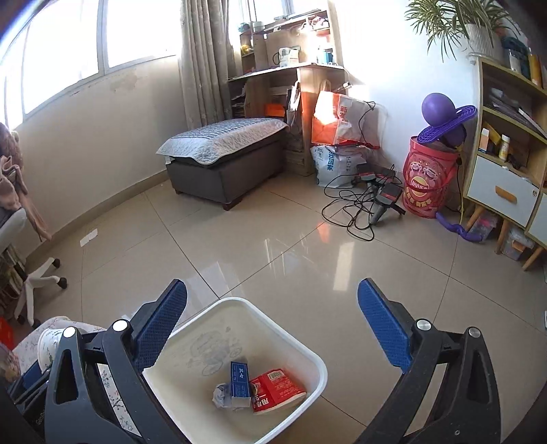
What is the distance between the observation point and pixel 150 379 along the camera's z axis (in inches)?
8.24

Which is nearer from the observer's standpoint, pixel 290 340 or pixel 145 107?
pixel 290 340

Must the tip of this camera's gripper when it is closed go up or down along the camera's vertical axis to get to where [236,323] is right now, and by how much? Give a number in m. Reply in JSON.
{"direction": "down", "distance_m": 0.151}

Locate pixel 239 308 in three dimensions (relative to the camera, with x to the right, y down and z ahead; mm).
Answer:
(-58, 145, 335)

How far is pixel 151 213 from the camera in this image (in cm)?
116.5

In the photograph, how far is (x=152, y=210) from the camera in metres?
1.195

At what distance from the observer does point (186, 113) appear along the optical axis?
52.07 inches

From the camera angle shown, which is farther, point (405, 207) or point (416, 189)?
point (405, 207)

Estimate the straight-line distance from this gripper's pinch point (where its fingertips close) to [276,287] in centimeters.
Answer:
56.0

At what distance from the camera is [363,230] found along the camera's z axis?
831 millimetres

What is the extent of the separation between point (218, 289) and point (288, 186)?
0.754m

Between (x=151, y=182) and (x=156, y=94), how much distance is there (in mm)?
733

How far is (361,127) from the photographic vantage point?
40.70 inches

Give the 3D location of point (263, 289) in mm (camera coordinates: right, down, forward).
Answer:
(-35, 215, 660)

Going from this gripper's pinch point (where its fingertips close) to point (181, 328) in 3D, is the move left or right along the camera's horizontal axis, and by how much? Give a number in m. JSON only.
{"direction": "left", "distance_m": 0.149}

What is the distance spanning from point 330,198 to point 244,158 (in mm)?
490

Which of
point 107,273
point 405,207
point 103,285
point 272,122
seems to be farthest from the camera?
point 272,122

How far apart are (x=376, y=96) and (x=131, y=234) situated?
1.609 metres

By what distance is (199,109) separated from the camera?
4.334ft

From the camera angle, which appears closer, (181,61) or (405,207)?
(405,207)

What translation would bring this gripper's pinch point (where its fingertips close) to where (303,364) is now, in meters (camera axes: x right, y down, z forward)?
(0.048, 0.194, 0.156)

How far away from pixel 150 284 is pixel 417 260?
103.5 cm

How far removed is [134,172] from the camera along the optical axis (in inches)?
55.18

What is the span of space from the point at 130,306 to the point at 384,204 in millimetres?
1107

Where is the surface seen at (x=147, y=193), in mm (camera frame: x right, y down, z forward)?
(-993, -235, 1436)

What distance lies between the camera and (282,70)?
1013 millimetres

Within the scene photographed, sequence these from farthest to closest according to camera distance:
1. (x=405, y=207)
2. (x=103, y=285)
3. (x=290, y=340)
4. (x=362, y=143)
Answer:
(x=362, y=143) → (x=405, y=207) → (x=103, y=285) → (x=290, y=340)
